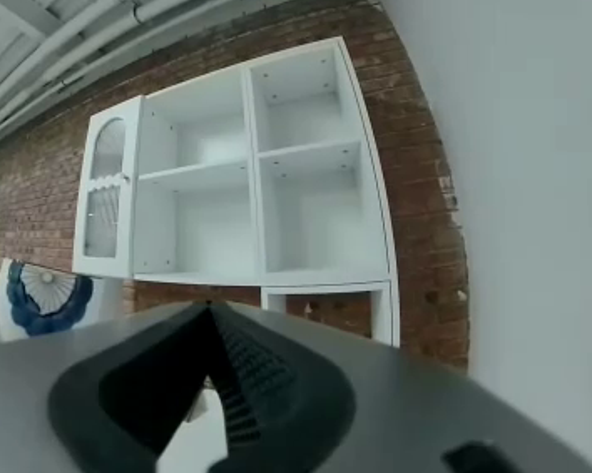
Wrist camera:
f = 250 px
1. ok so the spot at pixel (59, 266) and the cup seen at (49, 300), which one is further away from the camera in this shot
The spot at pixel (59, 266)
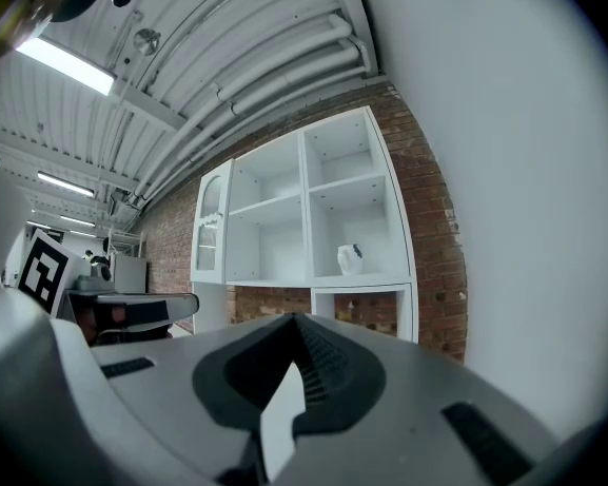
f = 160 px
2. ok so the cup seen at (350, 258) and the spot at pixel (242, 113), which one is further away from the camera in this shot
The spot at pixel (242, 113)
